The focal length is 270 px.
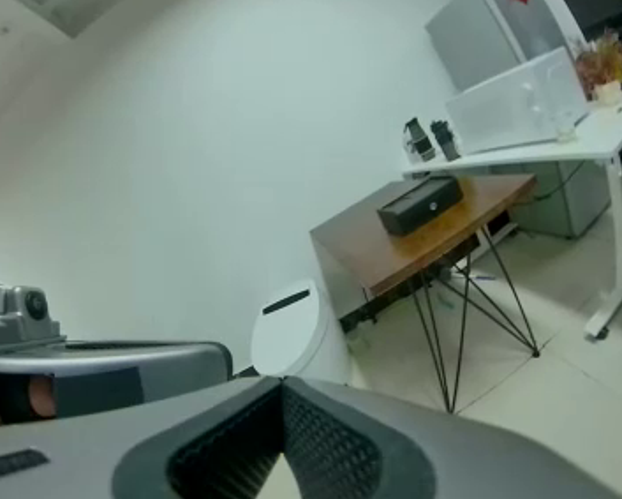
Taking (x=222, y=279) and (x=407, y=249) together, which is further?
(x=222, y=279)

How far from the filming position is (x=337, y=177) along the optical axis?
60.25 inches

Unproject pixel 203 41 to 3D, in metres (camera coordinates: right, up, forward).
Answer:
(-0.600, 1.233, 1.257)

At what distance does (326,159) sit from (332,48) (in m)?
0.680

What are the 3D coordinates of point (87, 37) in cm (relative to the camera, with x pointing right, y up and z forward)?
(-141.6, 141.1, 110.9)

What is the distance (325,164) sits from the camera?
150.6 centimetres

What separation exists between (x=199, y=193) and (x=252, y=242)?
42.3 cm

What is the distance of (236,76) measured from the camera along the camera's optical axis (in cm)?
133.3

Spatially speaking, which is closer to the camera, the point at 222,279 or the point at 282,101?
the point at 282,101

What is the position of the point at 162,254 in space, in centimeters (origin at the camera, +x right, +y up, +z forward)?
(-89.6, -3.1, 147.1)

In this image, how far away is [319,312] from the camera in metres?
1.219

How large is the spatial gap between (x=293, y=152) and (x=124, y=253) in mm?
1212

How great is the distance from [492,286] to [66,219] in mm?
2653

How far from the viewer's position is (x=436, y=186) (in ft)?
2.647

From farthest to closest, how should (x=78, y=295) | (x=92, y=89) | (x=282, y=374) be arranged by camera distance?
(x=78, y=295) > (x=92, y=89) > (x=282, y=374)

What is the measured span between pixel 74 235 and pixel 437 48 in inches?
101.97

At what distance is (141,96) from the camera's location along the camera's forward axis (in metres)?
1.266

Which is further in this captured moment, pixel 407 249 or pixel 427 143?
pixel 427 143

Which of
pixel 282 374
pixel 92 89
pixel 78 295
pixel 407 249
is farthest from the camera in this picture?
pixel 78 295

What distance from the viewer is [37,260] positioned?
4.373 feet

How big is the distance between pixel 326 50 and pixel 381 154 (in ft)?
2.294

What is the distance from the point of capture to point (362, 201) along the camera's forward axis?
59.79 inches

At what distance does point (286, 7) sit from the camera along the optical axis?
4.204ft
